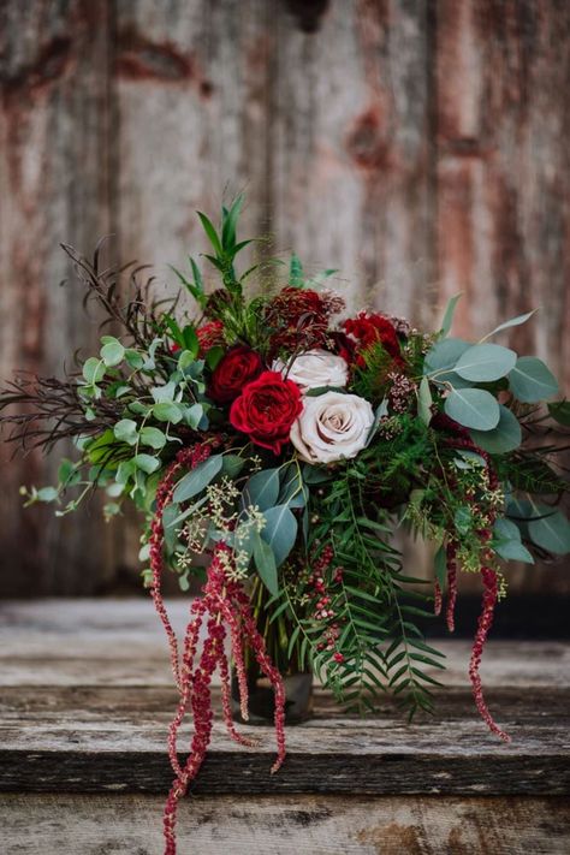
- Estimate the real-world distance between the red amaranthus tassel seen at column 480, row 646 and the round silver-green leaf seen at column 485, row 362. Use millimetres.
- ~253 millimetres
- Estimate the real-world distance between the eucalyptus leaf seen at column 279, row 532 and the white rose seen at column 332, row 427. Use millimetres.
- ~102 millimetres
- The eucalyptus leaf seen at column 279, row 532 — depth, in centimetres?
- ~107.4 centimetres
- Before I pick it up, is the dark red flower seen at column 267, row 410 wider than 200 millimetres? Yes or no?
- No
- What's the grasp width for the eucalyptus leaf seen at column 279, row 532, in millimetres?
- ~30 millimetres
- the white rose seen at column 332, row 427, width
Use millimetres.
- ~75 millimetres
